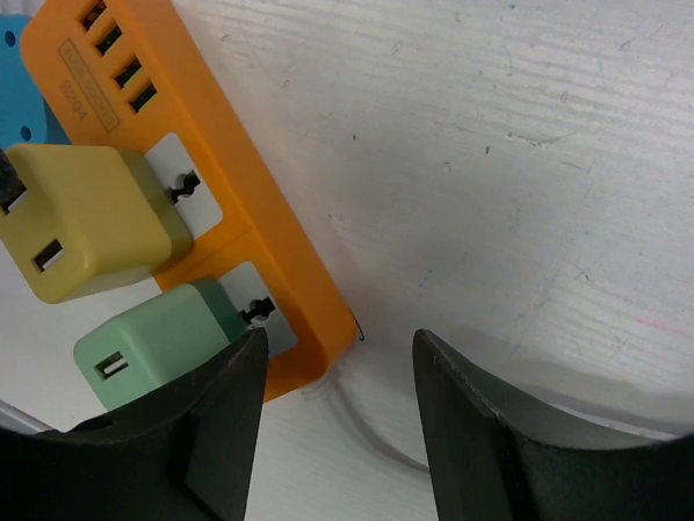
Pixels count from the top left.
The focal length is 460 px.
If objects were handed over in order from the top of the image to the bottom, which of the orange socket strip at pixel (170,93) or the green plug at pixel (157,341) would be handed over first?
The orange socket strip.

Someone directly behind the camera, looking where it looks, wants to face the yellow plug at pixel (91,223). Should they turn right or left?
Left.

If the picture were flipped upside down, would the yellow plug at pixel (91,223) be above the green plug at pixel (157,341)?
No.

